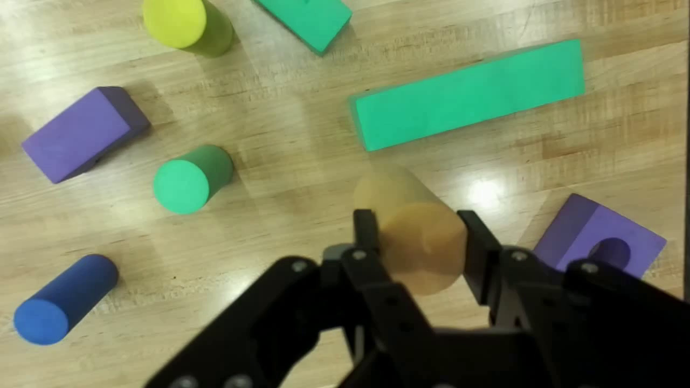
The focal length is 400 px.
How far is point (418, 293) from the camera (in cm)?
14.9
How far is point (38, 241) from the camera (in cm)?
35.2
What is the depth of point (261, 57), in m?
0.321
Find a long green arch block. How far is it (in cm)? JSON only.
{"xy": [528, 78], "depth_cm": 25.9}
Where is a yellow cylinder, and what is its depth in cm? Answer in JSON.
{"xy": [185, 23], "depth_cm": 24.3}
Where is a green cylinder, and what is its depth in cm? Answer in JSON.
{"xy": [192, 175], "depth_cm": 26.9}
